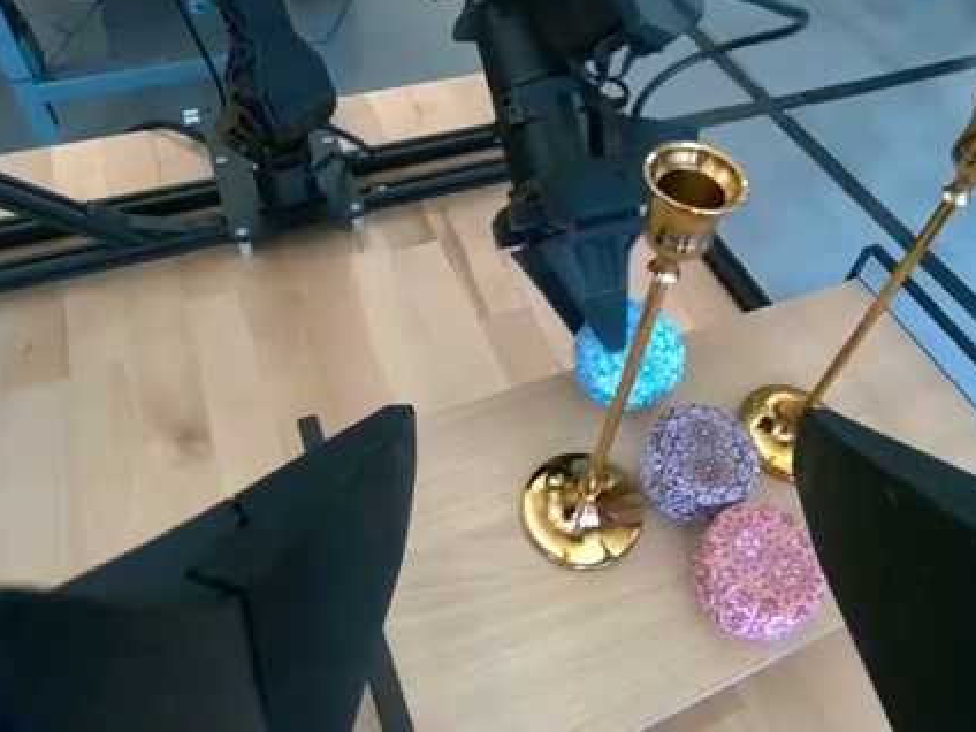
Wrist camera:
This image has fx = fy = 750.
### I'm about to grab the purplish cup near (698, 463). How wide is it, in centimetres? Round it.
6

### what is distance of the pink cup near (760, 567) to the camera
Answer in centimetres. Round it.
36

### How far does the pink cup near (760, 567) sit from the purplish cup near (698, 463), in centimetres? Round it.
6

